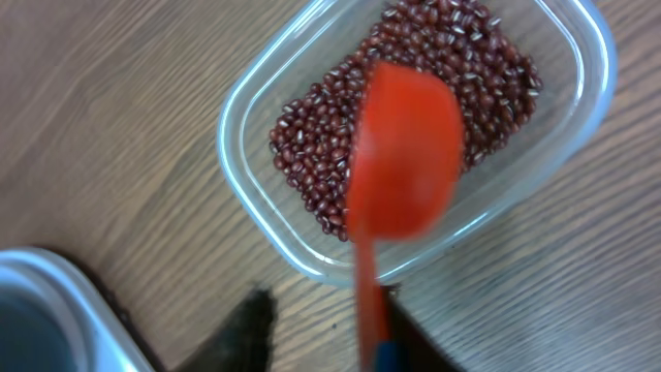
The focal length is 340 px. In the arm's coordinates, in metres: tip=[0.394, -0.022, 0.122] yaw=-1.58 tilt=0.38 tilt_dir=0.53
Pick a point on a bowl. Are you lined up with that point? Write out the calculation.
Bowl: pixel (556, 29)
Going straight down, the gripper lands at: (368, 218)
Offset right in the picture ≈ 0.104 m
Offset up in the picture ≈ 0.113 m
Picture right, in the arm's axes = (cos(yaw), sin(yaw)) = (cos(-1.58), sin(-1.58)) = (-0.009, -1.000)
Picture up, in the arm's axes = (-sin(yaw), cos(yaw)) = (1.000, -0.009)
Move = offset right × picture right + offset up × picture up = 0.104 × (-0.009, -1.000) + 0.113 × (1.000, -0.009) = (0.112, -0.105) m
Goal = tip + move = (0.394, -0.022) + (0.112, -0.105) = (0.506, -0.127) m
Length of the move = √(0.112² + (-0.105)²) = 0.154 m
Lined up (within 0.02 m)? 0.154 ≥ 0.02, so no
